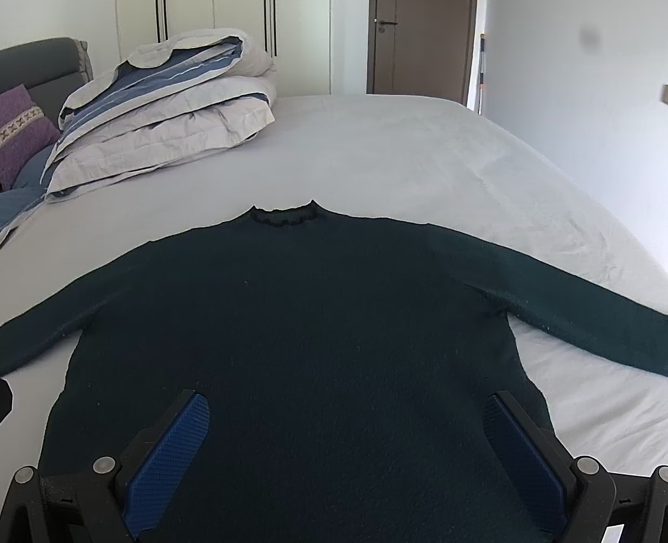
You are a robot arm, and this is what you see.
Between the spot at x=461, y=41 and the bed near x=435, y=152, the object deeper in the scene is the spot at x=461, y=41.
Measured in 3D, the distance from the spot at x=279, y=375 to the bed near x=435, y=152 is 688 millimetres.
A string stretched from the spot at x=184, y=539 to the spot at x=506, y=386 would measure 332 millimetres.
Between the spot at x=556, y=66 and the spot at x=506, y=386, the lens is nearest to the spot at x=506, y=386.
As the crow flies, the spot at x=461, y=41 to the spot at x=544, y=294 is 2847 millimetres.
The distance of the spot at x=556, y=66 from the spot at x=182, y=539 is about 2380 millimetres.
